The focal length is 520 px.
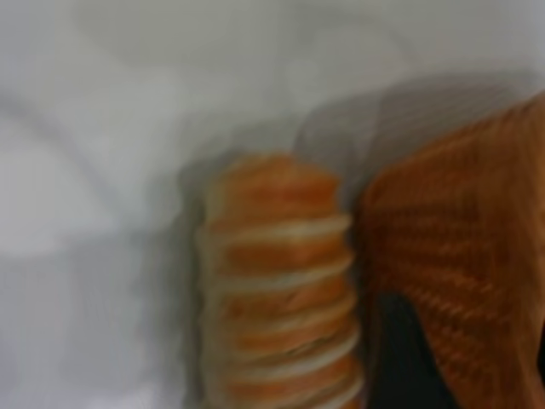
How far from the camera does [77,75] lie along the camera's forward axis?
177mm

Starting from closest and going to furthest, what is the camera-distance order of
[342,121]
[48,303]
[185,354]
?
[48,303] < [185,354] < [342,121]

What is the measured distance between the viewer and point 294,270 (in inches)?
7.24

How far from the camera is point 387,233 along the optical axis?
228 mm

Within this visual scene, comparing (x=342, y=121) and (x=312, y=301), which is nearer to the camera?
(x=312, y=301)

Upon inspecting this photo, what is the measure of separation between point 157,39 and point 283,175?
7.0 cm

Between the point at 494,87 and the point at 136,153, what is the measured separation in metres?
0.275

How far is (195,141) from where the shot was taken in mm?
208

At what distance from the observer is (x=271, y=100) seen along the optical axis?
0.234 metres

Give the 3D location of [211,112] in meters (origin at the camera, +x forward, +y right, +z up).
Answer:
(0.213, -0.027, 0.040)

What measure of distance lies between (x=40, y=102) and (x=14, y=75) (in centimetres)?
1.1

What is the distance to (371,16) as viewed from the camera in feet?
0.920

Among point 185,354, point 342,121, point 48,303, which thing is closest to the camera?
point 48,303

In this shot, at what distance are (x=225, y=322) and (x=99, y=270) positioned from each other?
0.156ft

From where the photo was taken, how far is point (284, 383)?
0.599ft

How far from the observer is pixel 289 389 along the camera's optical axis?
0.184 m

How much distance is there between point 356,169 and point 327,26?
73 mm

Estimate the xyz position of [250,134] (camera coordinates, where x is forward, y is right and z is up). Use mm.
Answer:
(227, -12, 33)

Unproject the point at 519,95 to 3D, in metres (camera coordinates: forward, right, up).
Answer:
(0.389, 0.178, 0.085)

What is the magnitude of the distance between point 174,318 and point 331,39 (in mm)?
154

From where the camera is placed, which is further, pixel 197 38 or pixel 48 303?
pixel 197 38

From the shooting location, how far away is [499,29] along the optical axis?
1.204 ft
